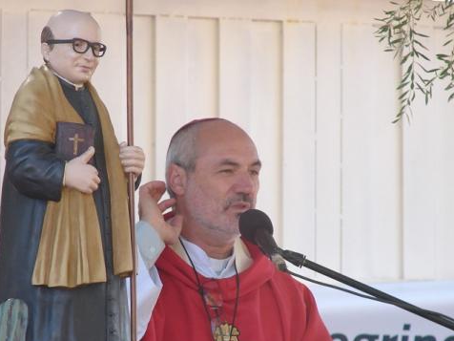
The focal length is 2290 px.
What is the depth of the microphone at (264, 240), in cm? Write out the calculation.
Edges: (261, 210), (281, 270)
Real span across the view ≈ 18.5 cm
Span in the image = sqrt((281 - 261)^2 + (270 - 210)^2) = 63 px
Distance from the camera = focal length * real span / span in the image = 2290 * 18.5 / 63 = 672.5 cm
